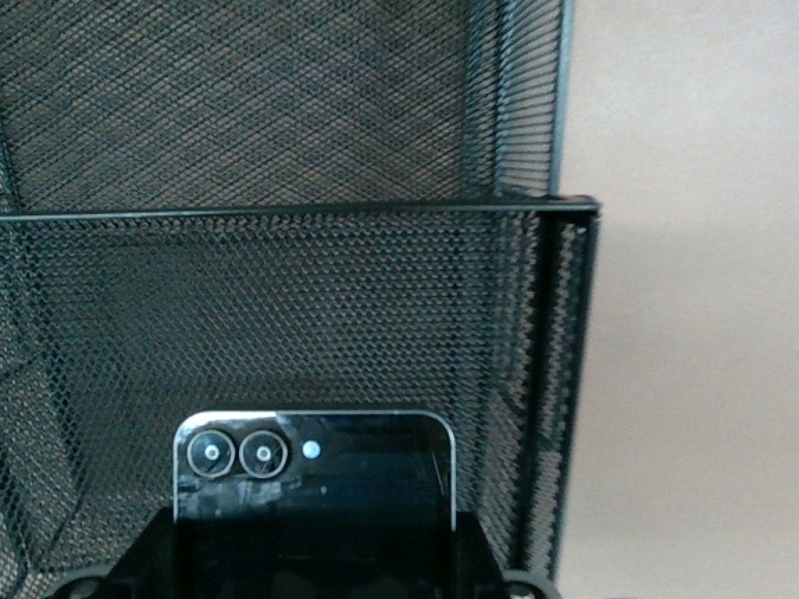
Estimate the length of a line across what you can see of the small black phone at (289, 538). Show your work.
Physical size ≈ 7.2 cm
Edges: (177, 538), (452, 538)
Apparent size = 452 − 177 = 275 px
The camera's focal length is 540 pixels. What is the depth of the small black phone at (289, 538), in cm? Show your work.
Depth = focal length × physical size / apparent size = 540 × 7.2 / 275 = 14.1 cm
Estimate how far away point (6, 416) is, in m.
0.269
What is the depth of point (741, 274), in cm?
31.7
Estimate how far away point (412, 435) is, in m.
0.141
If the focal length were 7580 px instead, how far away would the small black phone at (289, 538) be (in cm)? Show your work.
Depth = focal length × physical size / apparent size = 7580 × 7.2 / 275 = 198.5 cm
